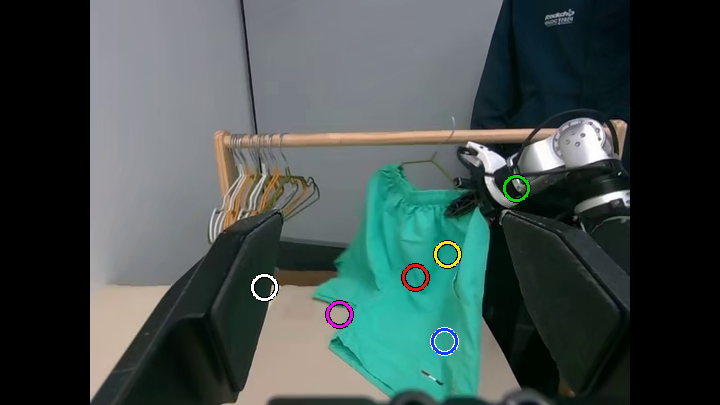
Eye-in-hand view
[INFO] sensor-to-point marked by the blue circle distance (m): 0.48
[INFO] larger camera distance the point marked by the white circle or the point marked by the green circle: point marked by the green circle
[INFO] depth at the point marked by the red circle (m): 0.58
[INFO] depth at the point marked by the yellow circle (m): 0.56
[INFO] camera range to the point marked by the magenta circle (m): 0.59
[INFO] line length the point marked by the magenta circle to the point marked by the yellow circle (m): 0.22
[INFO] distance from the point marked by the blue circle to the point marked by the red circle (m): 0.13
